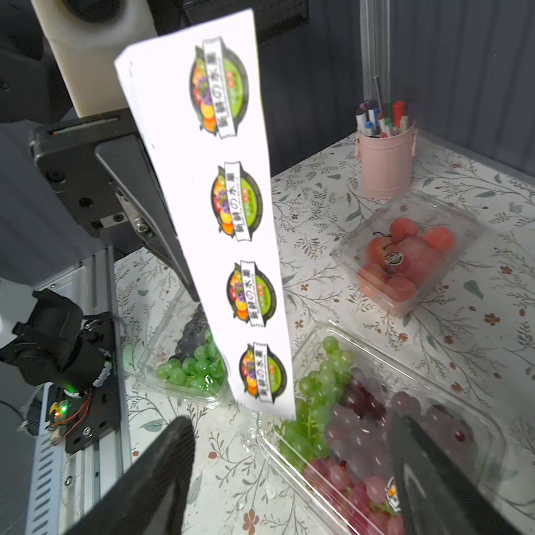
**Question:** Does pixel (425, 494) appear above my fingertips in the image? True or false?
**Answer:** False.

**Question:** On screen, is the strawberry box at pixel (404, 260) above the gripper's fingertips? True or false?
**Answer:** True.

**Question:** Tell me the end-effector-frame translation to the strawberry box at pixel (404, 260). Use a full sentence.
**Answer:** You'd move 14.0 cm to the right, 8.6 cm down and 29.4 cm forward.

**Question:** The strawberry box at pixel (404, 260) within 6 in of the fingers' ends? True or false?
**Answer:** false

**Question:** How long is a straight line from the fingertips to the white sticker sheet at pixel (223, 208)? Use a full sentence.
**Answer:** The gap between the jaw tips and the white sticker sheet at pixel (223, 208) is about 7.0 cm.

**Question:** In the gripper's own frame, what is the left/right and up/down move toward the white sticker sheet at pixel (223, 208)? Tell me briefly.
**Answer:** Shift 2.2 cm to the left and 6.1 cm up.

